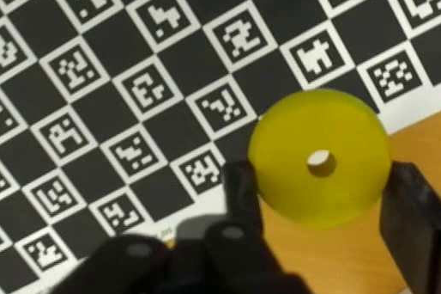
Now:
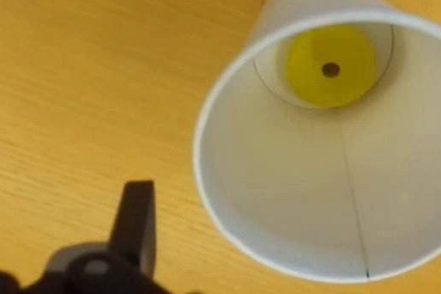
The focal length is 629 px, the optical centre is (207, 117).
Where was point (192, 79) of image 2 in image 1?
out of view
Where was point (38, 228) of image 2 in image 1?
out of view
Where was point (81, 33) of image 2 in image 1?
out of view
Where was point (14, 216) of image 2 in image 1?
out of view
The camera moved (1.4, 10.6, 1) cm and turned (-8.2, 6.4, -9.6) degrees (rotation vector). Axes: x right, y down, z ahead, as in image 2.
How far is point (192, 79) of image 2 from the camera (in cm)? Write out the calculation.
Same point in image 1: out of view, so can't triangulate
Depth by eye ~ 29.3 cm
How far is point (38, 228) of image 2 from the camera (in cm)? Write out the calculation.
Same point in image 1: out of view, so can't triangulate
Depth by eye ~ 34.0 cm
